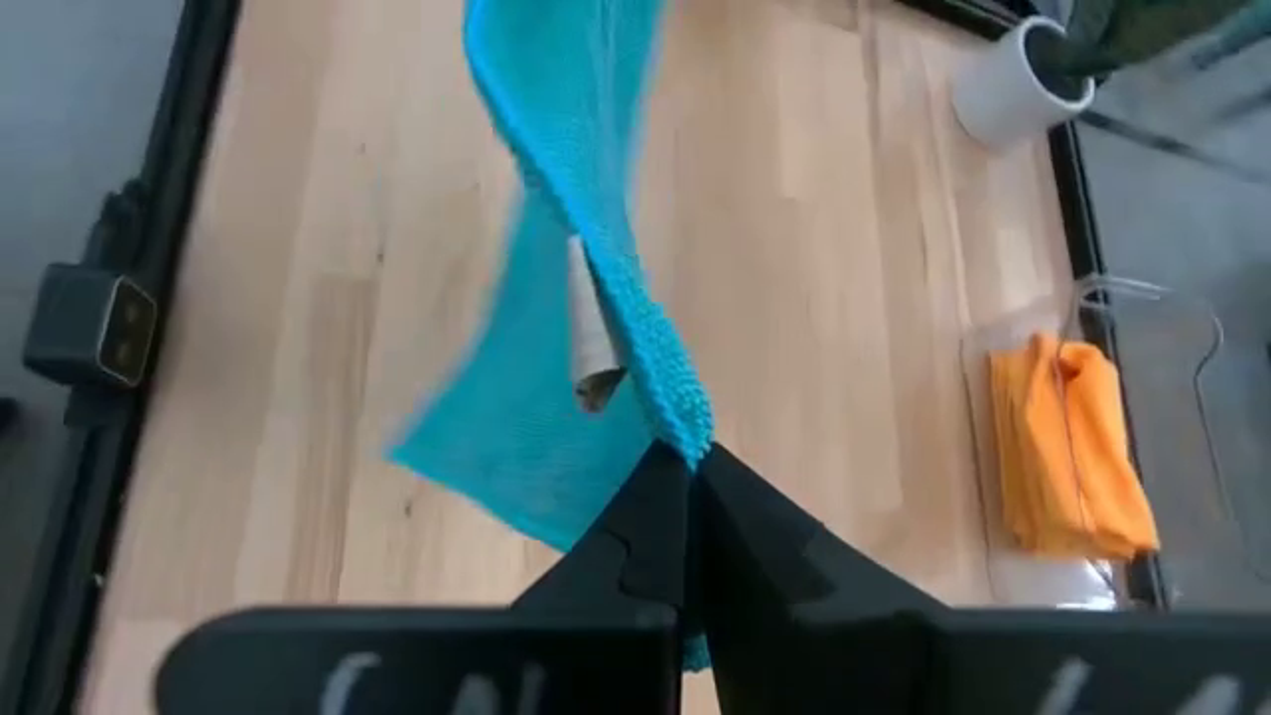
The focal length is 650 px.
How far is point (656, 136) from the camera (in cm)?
47.3
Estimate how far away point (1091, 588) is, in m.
0.527
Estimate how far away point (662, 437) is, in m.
0.103
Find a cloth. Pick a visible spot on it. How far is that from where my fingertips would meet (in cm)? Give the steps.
Where the fingertips would meet: pixel (697, 469), depth ≈ 10.9 cm
Cloth: pixel (1075, 499), depth ≈ 44.3 cm
Ahead = object depth - fingertip depth = 44.3 - 10.9 = 33.4 cm
Right of the fingertips ≈ 29.5 cm
Down from the fingertips ≈ 7.8 cm
Straight-line distance = √(ahead² + right² + down²) = √(33.4² + 29.5² + 7.8²) = 45.2 cm
